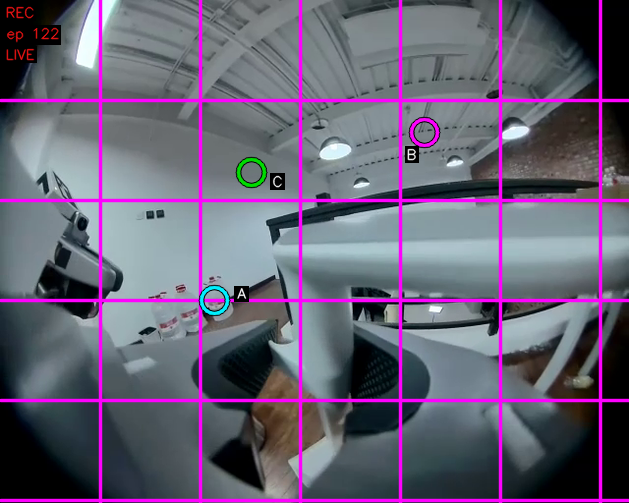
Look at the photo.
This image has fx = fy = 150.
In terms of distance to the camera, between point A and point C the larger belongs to point C.
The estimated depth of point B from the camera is 9 feet.
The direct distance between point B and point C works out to 14 feet.
